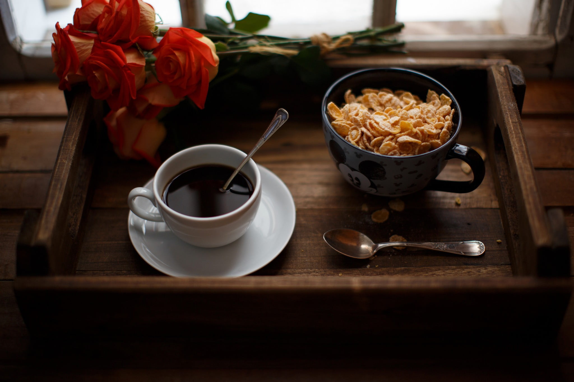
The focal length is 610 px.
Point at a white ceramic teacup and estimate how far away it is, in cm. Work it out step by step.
Pixel: (195, 224)
Edges: (127, 199), (260, 196)
Apparent span = sqrt((260 - 127)^2 + (199 - 196)^2) = 133 px
Physical span: about 11.6 cm
Depth = focal length * physical span / apparent span = 610 * 11.6 / 133 = 53.2 cm
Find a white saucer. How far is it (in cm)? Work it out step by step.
Pixel: (226, 255)
Edges: (140, 254), (294, 223)
Apparent span = sqrt((294 - 140)^2 + (254 - 223)^2) = 157 px
Physical span: about 14.1 cm
Depth = focal length * physical span / apparent span = 610 * 14.1 / 157 = 54.8 cm
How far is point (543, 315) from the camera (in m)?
0.48
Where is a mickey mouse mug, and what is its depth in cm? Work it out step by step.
Pixel: (391, 166)
Edges: (327, 90), (469, 191)
Apparent span = sqrt((469 - 327)^2 + (191 - 90)^2) = 174 px
Physical span: about 16.1 cm
Depth = focal length * physical span / apparent span = 610 * 16.1 / 174 = 56.4 cm
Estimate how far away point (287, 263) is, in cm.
54.9
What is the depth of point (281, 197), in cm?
58.5
